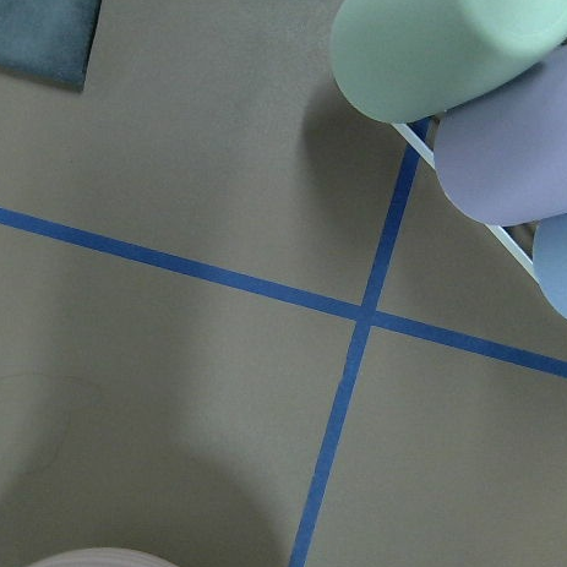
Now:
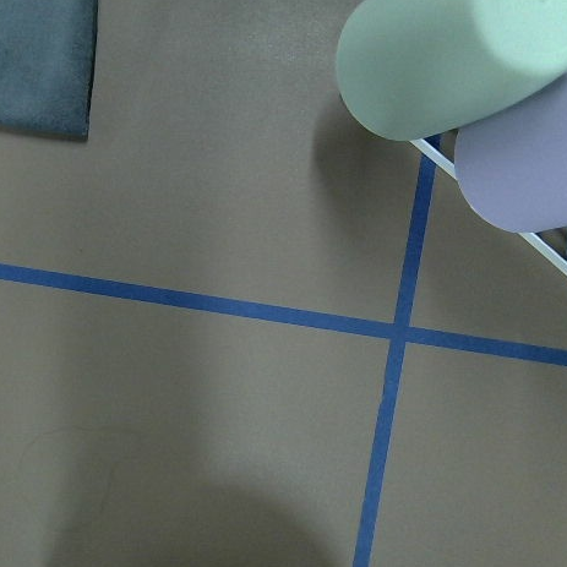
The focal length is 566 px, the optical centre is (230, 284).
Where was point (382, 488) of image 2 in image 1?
[332, 465]
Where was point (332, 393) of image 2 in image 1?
[294, 367]
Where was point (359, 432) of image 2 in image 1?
[315, 409]
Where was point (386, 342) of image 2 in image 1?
[352, 323]
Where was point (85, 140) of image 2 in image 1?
[80, 90]
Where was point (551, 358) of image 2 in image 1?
[510, 357]
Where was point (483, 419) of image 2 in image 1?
[437, 409]
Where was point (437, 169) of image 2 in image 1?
[419, 160]
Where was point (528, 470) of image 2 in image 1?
[475, 464]
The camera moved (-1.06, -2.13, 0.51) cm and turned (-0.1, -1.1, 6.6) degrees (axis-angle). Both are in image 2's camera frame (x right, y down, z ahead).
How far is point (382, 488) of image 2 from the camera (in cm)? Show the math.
Same point in image 1: (332, 465)
Lens distortion: small
With the camera's turn undone = (332, 465) rotated by (0.1, 1.1, -6.6) degrees = (363, 451)
Disparity in y = 451 - 488 = -37 px
Pixels from centre = 451 - 284 = 167 px
Depth = (focal length * move down - pixels from centre * move ahead) / disparity = (566 * (-2.13) - 167 * 0.51) / (-37) = (-1205.58 - 85.17) / (-37) = -1290.75 / (-37) = 34.9 cm
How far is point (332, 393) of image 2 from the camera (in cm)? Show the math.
Same point in image 1: (294, 367)
Lens distortion: small
With the camera's turn undone = (294, 367) rotated by (0.1, 1.1, -6.6) degrees = (314, 358)
Disparity in y = 358 - 393 = -35 px
Pixels from centre = 358 - 284 = 74 px
Depth = (focal length * move down - pixels from centre * move ahead) / disparity = (566 * (-2.13) - 74 * 0.51) / (-35) = (-1205.58 - 37.74) / (-35) = -1243.32 / (-35) = 35.5 cm
